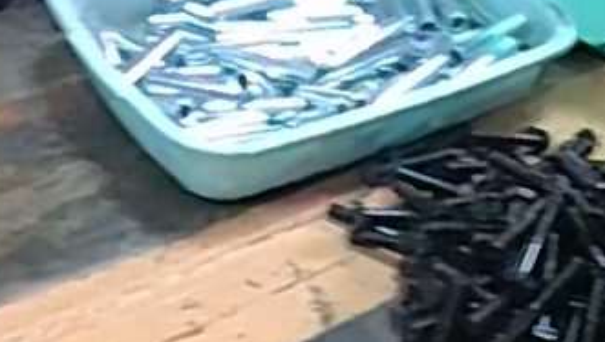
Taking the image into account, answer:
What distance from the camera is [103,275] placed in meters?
0.58

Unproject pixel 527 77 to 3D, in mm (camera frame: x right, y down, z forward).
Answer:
(153, -63, 716)

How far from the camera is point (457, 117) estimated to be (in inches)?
27.33

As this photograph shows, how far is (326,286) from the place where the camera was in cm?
59.6

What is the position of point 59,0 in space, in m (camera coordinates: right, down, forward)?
(-0.160, -0.111, 0.685)

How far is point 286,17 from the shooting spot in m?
0.77

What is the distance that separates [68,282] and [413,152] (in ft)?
0.80

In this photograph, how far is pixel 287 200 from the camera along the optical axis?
651 mm

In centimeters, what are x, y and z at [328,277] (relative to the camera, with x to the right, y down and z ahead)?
(1.5, 6.2, 60.1)

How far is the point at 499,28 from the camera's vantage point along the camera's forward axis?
74.7cm

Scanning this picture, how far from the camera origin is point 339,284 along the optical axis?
23.50 inches

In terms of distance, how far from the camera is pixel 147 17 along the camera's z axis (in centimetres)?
77.6

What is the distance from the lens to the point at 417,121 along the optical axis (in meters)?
0.67
